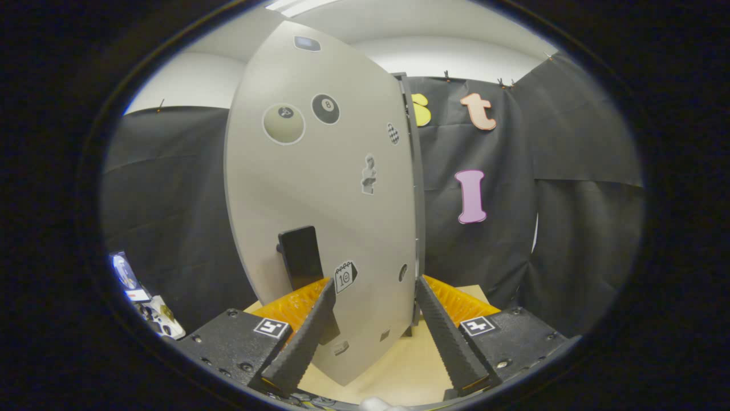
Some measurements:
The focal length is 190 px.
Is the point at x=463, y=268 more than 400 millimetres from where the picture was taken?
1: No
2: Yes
2: Yes
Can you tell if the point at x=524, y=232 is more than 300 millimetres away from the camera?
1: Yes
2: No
1: Yes
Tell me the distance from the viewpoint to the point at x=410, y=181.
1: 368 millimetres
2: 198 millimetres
1: 368 millimetres
